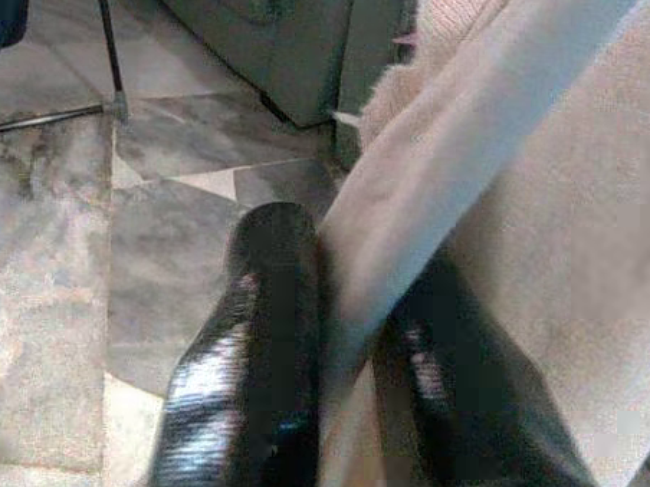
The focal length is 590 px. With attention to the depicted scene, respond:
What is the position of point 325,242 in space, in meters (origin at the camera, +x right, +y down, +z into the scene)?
(0.000, 0.000, 0.082)

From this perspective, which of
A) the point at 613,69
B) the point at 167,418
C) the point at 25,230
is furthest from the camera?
the point at 25,230

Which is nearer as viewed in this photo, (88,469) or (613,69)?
(613,69)

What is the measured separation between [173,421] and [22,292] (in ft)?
3.140

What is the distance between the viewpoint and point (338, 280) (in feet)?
0.238

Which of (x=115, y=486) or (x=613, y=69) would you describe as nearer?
(x=613, y=69)

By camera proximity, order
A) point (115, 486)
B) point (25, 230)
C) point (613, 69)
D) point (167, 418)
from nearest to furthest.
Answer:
point (167, 418), point (613, 69), point (115, 486), point (25, 230)

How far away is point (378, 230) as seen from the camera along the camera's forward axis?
0.238ft

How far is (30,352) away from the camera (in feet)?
2.744

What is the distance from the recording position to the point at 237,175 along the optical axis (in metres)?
1.201

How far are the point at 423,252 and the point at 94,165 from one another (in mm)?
1164

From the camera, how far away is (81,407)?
0.803 meters

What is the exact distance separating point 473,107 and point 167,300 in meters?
0.930

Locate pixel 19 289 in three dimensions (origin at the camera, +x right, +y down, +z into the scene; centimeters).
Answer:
(-48.2, 7.3, 89.8)

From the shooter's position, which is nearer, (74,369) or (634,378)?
(634,378)

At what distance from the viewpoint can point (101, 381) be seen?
83.2 centimetres

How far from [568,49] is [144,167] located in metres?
1.165

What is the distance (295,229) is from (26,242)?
3.321 ft

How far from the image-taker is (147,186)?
111.9 cm

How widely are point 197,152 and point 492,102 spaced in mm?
1207

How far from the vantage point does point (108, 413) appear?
2.645 ft

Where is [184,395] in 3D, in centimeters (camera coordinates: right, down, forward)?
(-1.4, 1.5, 5.9)

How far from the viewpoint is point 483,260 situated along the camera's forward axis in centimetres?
9.2
